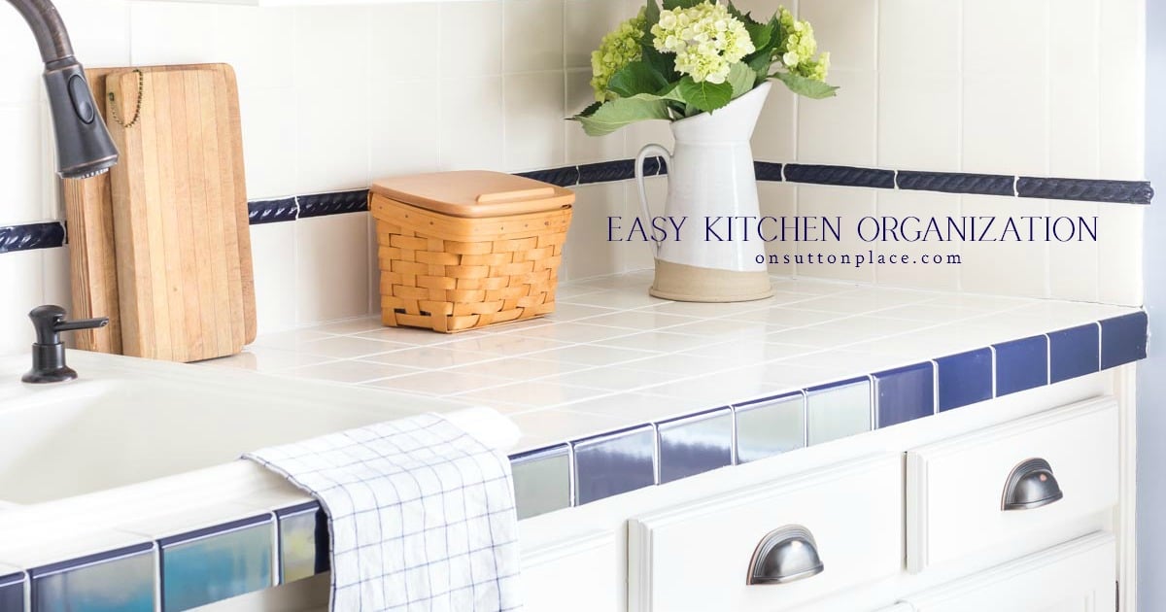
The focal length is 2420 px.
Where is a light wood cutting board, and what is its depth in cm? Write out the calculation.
Position in the image: (180, 214)
Edges: (173, 66), (188, 360)
Apparent span = √((188 − 173)² + (360 − 66)²) = 294 px
True span ≈ 32.8 cm
Distance from the camera = focal length × true span ÷ apparent span = 2420 × 32.8 ÷ 294 = 270.0 cm
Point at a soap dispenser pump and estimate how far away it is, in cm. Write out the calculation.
Position in the image: (52, 344)
Edges: (39, 384), (64, 309)
Apparent span = √((64 − 39)² + (384 − 309)²) = 79 px
True span ≈ 8.2 cm
Distance from the camera = focal length × true span ÷ apparent span = 2420 × 8.2 ÷ 79 = 251.2 cm
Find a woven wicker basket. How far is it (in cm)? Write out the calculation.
Position in the image: (465, 263)
Edges: (381, 266), (559, 263)
Apparent span = √((559 − 381)² + (266 − 263)²) = 178 px
True span ≈ 21.5 cm
Distance from the camera = focal length × true span ÷ apparent span = 2420 × 21.5 ÷ 178 = 292.3 cm
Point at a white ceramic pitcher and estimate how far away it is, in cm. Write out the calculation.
Position in the image: (703, 198)
Edges: (703, 301), (717, 110)
Apparent span = √((717 − 703)² + (301 − 110)²) = 192 px
True span ≈ 24.5 cm
Distance from the camera = focal length × true span ÷ apparent span = 2420 × 24.5 ÷ 192 = 308.8 cm
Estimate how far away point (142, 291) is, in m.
2.662
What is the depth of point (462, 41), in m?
3.084
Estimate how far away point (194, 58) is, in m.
2.779
